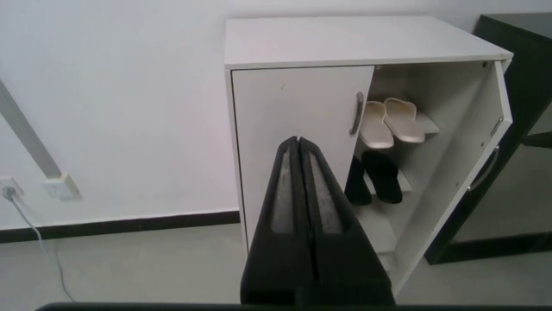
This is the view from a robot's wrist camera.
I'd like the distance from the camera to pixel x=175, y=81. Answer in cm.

~71.0 cm

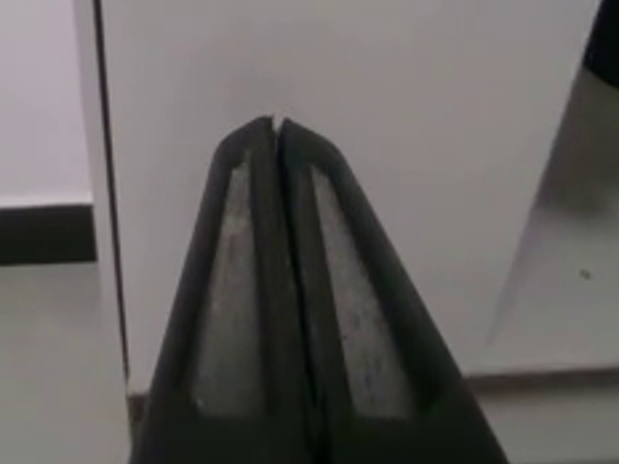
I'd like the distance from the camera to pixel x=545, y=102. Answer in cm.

~45.6 cm

